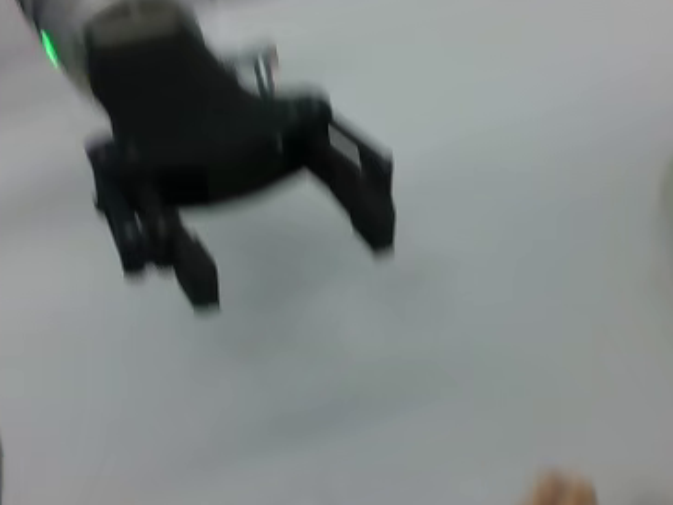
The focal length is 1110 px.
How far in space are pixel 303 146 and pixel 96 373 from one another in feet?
0.640

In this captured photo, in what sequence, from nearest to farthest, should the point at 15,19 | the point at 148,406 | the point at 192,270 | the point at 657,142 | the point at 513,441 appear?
1. the point at 192,270
2. the point at 513,441
3. the point at 148,406
4. the point at 657,142
5. the point at 15,19

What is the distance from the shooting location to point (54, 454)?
1.672ft

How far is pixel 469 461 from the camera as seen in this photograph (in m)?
0.448

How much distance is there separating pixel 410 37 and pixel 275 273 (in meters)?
0.269

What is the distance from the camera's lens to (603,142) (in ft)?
2.026

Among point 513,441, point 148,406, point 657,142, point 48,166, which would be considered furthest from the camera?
point 48,166

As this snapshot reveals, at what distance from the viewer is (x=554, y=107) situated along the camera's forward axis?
662 millimetres

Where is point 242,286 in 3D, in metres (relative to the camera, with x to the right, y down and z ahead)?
(-0.049, 0.018, 0.586)

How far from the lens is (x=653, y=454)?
0.430m

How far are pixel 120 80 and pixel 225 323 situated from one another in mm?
165

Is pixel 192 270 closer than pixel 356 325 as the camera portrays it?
Yes

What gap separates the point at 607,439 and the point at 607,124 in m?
0.246

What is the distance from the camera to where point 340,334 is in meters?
0.533

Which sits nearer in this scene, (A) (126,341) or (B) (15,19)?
(A) (126,341)

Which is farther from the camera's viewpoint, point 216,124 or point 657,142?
point 657,142

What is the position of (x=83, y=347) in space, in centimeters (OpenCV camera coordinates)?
(-12.8, 4.8, 57.3)

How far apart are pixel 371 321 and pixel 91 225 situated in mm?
218

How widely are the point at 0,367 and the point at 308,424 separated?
18.1cm

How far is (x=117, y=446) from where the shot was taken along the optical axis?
0.505 metres

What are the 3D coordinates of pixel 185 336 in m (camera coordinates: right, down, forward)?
(-0.076, 0.042, 0.561)

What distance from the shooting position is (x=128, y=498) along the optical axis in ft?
1.562

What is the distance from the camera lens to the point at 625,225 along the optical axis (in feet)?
1.809
